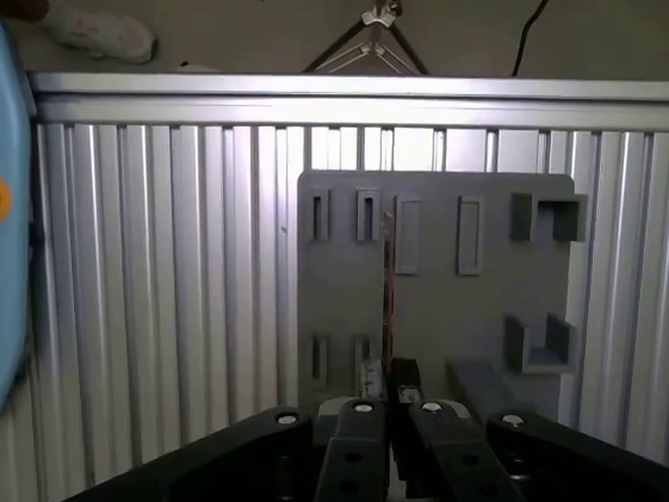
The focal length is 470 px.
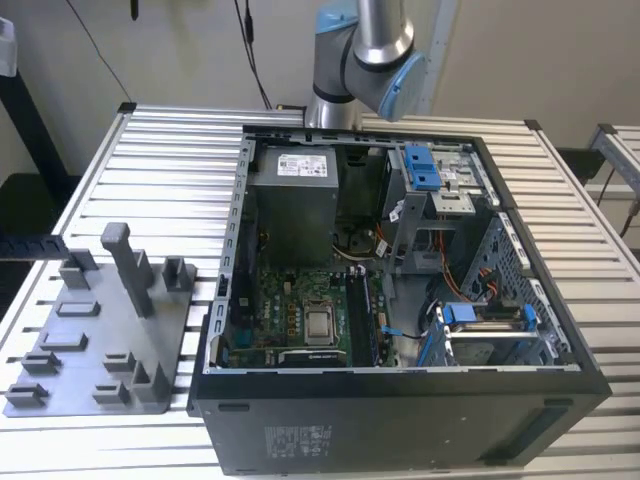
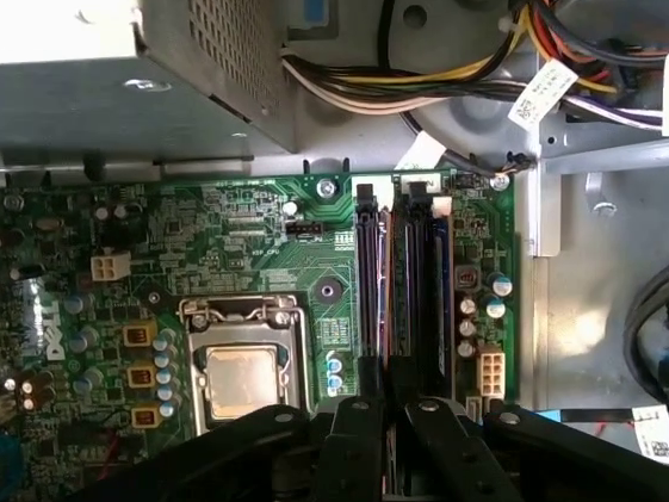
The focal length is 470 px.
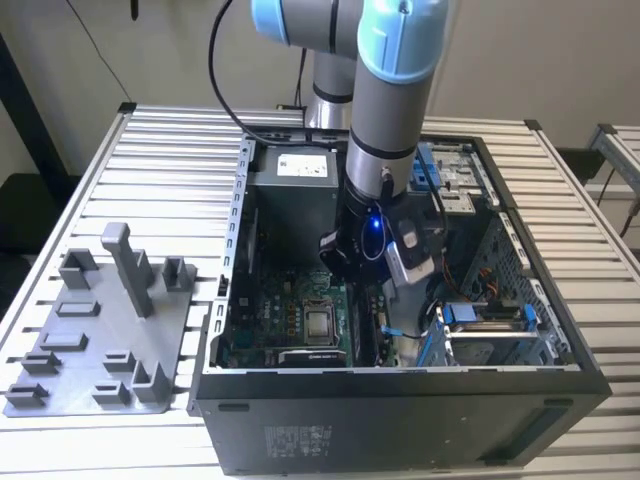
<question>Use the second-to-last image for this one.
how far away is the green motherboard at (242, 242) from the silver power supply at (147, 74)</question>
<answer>5.5 inches</answer>
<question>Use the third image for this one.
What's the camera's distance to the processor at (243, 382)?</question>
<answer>8.0 inches</answer>
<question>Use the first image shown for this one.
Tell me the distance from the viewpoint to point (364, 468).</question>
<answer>3.5 inches</answer>
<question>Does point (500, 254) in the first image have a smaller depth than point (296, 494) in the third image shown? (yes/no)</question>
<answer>No</answer>
